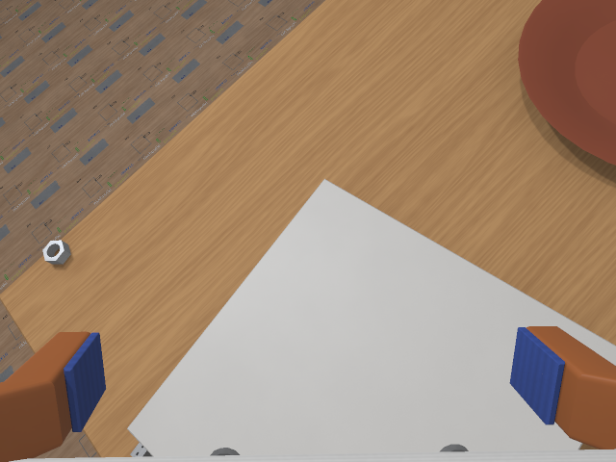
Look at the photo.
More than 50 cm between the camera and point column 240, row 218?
Nope.

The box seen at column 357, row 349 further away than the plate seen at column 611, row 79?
Nope.

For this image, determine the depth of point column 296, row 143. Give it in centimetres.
41.4

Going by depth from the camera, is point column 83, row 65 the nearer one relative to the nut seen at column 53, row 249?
Nope.

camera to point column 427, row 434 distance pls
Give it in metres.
0.265

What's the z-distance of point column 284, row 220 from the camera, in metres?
0.385

